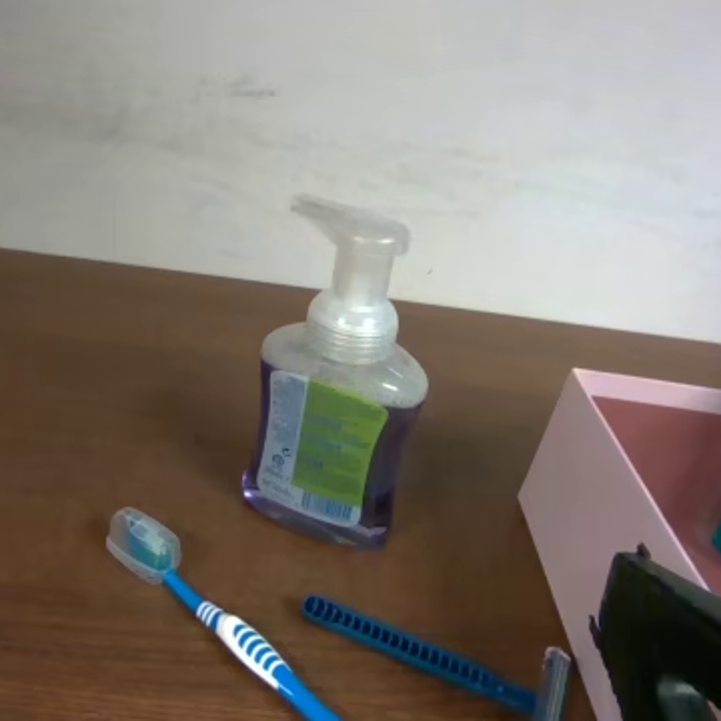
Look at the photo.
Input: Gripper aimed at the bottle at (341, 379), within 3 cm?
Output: No.
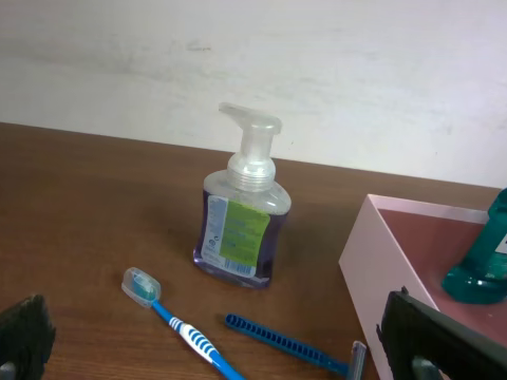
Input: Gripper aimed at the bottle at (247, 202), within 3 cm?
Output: No.
